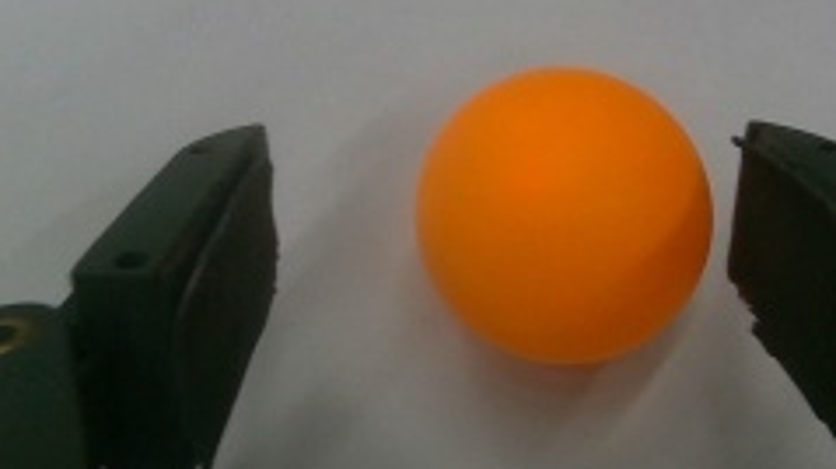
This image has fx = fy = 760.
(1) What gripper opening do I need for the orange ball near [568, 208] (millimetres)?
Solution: Something like 37mm.
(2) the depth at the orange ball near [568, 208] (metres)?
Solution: Roughly 0.089m from the viewpoint.
